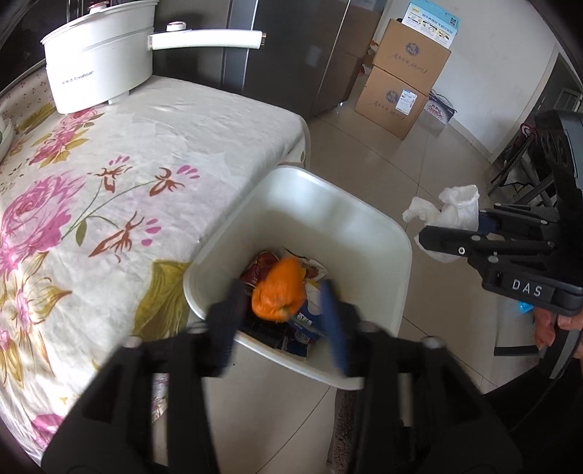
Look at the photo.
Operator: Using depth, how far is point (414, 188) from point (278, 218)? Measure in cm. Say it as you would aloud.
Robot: seventy-one centimetres
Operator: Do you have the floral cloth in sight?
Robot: yes
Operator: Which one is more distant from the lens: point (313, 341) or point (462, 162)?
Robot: point (462, 162)
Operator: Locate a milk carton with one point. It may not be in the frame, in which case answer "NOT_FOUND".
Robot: NOT_FOUND
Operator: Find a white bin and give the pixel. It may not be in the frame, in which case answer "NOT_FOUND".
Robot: (386, 233)
